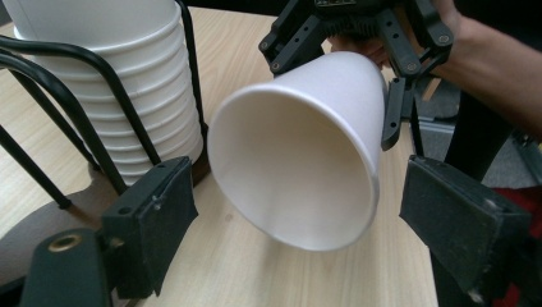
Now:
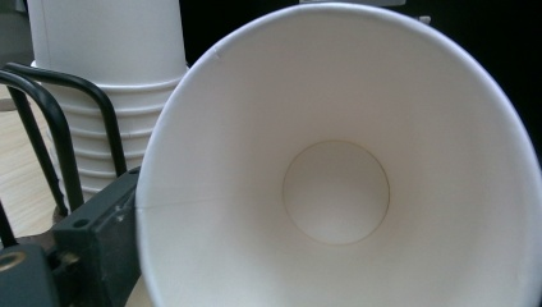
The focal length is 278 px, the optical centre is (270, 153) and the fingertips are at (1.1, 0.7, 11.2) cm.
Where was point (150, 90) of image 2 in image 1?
[145, 43]
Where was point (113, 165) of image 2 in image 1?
[129, 125]
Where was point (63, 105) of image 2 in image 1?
[63, 75]
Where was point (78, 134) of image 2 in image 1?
[87, 101]
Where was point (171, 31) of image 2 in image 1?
out of view
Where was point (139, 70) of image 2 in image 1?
[129, 26]
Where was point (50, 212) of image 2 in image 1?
[85, 168]
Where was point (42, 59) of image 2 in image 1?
[25, 30]
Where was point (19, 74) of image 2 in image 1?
[10, 52]
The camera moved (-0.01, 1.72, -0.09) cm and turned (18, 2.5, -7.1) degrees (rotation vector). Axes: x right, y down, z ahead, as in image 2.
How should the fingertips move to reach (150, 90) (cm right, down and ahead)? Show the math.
Same point in image 1: (145, 43)
Lens distortion: small
Without the rotation = (145, 43) rotated by (-18, -2.5, 7.1) degrees = (149, 120)
Parallax in y = 120 − 90 = 30 px
Pixels from centre = 120 − 153 = -33 px
Depth = (focal length × move down − pixels from centre × move ahead) / parallax = (278 × 1.72 − (-33) × (-0.09)) / 30 = (478.16 − 2.97) / 30 = 475.19 / 30 = 15.8 cm
Right of the camera = (x − centre x) × depth / focal length = (150 − 270) × 15.8 / 278 = -6.8 cm
Down from the camera = (y − centre y) × depth / focal length = (90 − 153) × 15.8 / 278 = -3.6 cm
Offset = (right, down, depth) − fingertips = (-6.8, -3.6, 15.8) − (1.1, 0.7, 11.2) = (-7.9, -4.3, 4.6) cm
If I closed now, would that point be between the fingertips? no
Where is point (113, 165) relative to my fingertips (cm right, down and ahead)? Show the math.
Same point in image 1: (129, 125)
Lens distortion: small
Without the rotation = (129, 125) rotated by (-18, -2.5, 7.1) degrees = (111, 195)
Parallax in y = 195 − 165 = 30 px
Pixels from centre = 195 − 153 = 42 px
Depth = (focal length × move down − pixels from centre × move ahead) / parallax = (278 × 1.72 − 42 × (-0.09)) / 30 = (478.16 − (-3.78)) / 30 = 481.94 / 30 = 16.1 cm
Right of the camera = (x − centre x) × depth / focal length = (113 − 270) × 16.1 / 278 = -9.1 cm
Down from the camera = (y − centre y) × depth / focal length = (165 − 153) × 16.1 / 278 = 0.7 cm
Offset = (right, down, depth) − fingertips = (-9.1, 0.7, 16.1) − (1.1, 0.7, 11.2) = (-10.2, 0.0, 4.9) cm
If I closed now, would that point be between the fingertips? no
